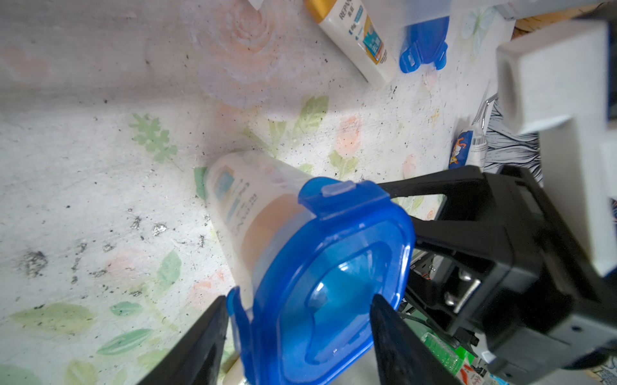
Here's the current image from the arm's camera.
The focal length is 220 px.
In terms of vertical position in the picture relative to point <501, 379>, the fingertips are further up.
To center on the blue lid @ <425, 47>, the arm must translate right.
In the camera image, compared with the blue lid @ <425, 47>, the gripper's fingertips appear lower.
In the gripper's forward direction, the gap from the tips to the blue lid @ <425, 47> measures 27.1 centimeters.
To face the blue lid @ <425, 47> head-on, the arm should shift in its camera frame up.
